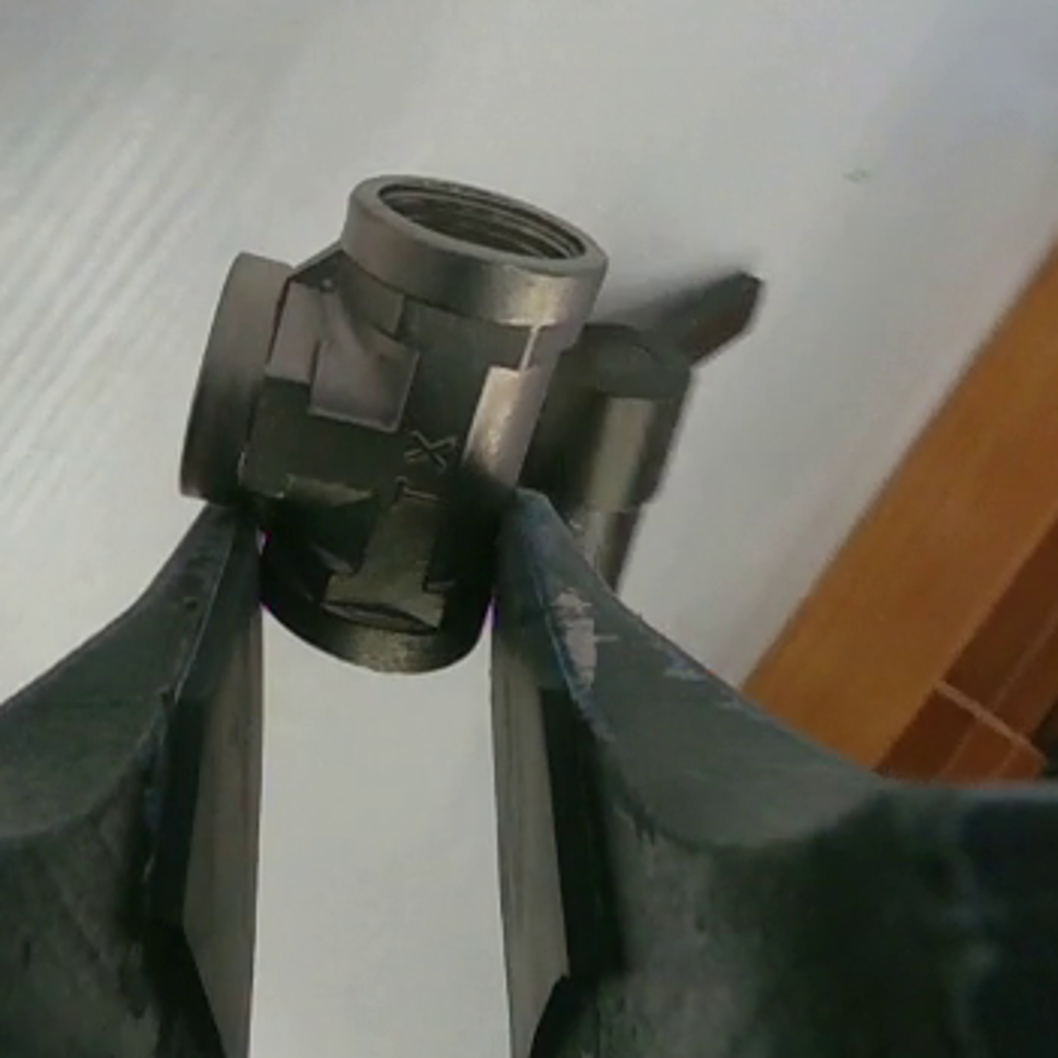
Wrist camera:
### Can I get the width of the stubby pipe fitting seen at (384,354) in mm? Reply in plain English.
The true width of the stubby pipe fitting seen at (384,354) is 33 millimeters.

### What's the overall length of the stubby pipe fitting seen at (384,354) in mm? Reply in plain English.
The real-world length of the stubby pipe fitting seen at (384,354) comes to approximately 51 millimeters.

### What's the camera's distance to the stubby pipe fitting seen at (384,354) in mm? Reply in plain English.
Relative to the camera, the stubby pipe fitting seen at (384,354) sits at a depth of 125 millimeters.

